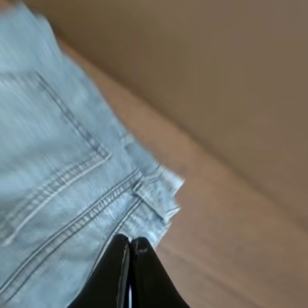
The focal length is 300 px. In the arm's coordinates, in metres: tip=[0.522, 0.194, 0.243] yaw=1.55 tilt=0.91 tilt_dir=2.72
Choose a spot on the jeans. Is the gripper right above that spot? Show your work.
Jeans: pixel (144, 190)
Spot straight below the gripper: (33, 250)
Error right in the image ≈ 0.107 m
Error up in the image ≈ 0.061 m
Image right, in the arm's axes = (cos(yaw), sin(yaw)) = (cos(1.55), sin(1.55)) = (0.021, 1.000)
Image up, in the arm's axes = (-sin(yaw), cos(yaw)) = (-1.000, 0.021)
Move = error right · image right + error up · image up = 0.107 · (0.021, 1.000) + 0.061 · (-1.000, 0.021) = (-0.059, 0.108) m
Target = tip + move = (0.522, 0.194) + (-0.059, 0.108) = (0.463, 0.302) m
Length of the move = √((-0.059)² + 0.108²) = 0.123 m
Lined up (within 0.02 m)? 0.123 ≥ 0.02, so no
